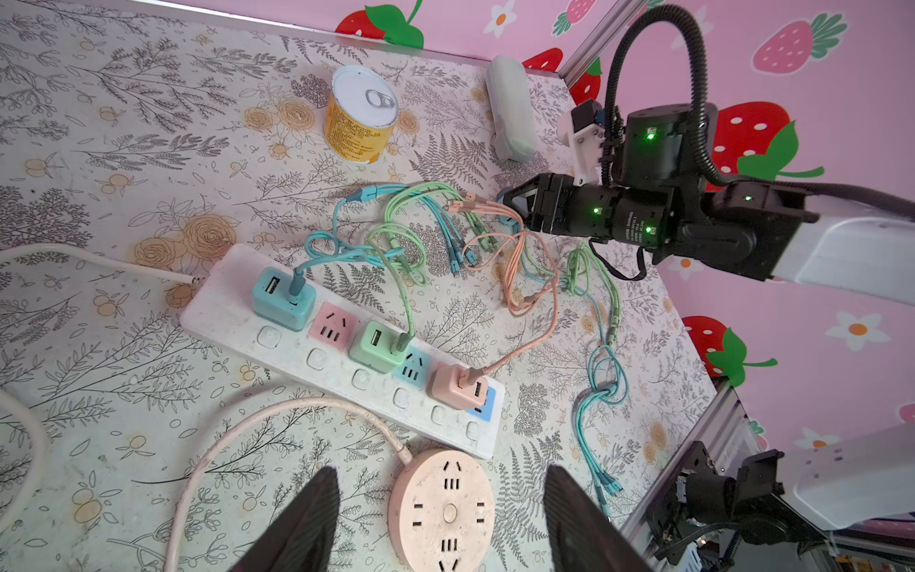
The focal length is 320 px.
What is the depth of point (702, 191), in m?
0.30
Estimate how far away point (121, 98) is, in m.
0.29
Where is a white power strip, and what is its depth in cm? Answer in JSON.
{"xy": [223, 306], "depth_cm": 25.5}
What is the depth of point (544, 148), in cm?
60.4
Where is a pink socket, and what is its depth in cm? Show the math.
Location: (332, 322)
Endpoints: (326, 343), (343, 310)
Size in pixels = √((343 − 326)² + (343 − 310)²) = 37 px
Real size ≈ 3.3 cm
Depth = focal length × real size ÷ size in pixels = 320 × 3.3 ÷ 37 = 28.5 cm
